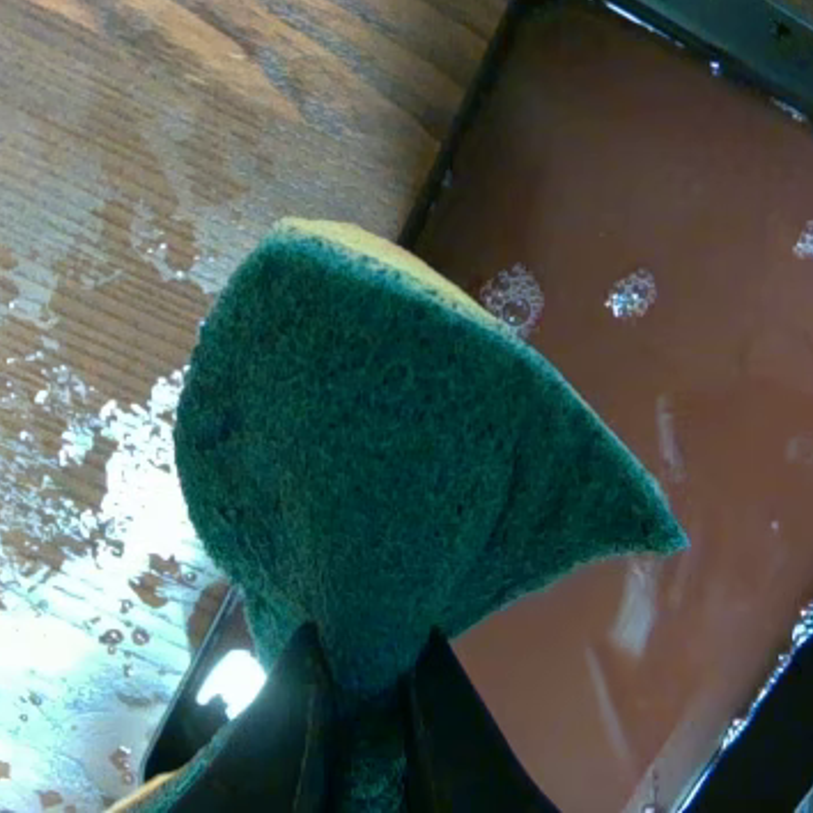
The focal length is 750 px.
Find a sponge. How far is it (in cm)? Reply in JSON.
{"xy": [409, 471], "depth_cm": 8.7}
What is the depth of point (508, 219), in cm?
21.6
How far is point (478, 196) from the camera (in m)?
0.214
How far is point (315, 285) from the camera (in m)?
0.089
